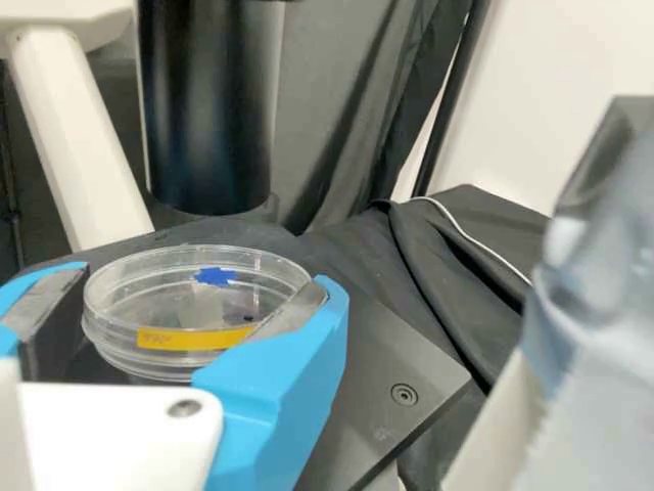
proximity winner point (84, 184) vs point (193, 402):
Point (193, 402)
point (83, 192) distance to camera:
12 inches
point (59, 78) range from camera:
12 inches
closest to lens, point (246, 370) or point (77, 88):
Point (246, 370)
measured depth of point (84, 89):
12 inches
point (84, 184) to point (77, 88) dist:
3 inches
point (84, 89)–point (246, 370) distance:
12 inches
